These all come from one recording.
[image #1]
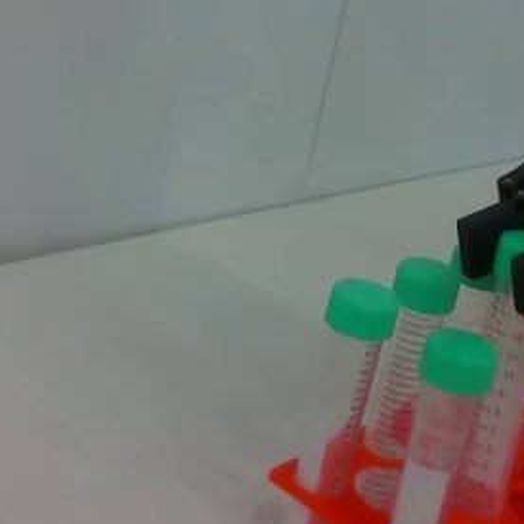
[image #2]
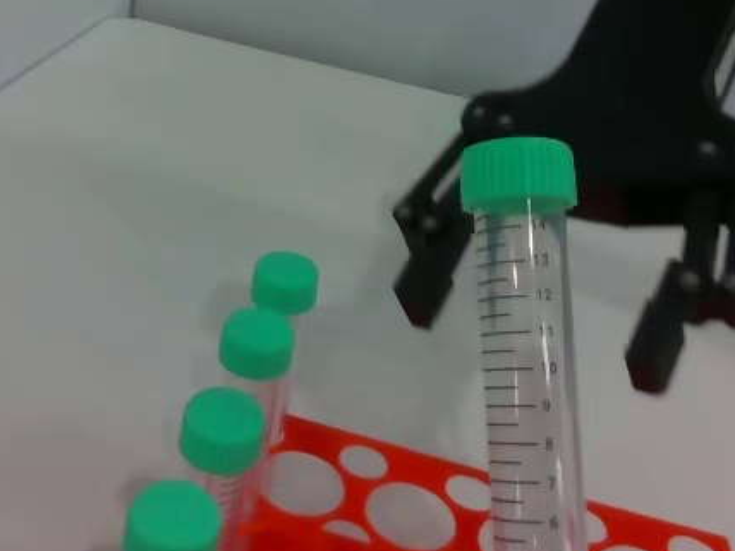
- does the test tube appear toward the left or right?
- Left
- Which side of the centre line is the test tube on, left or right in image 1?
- Right
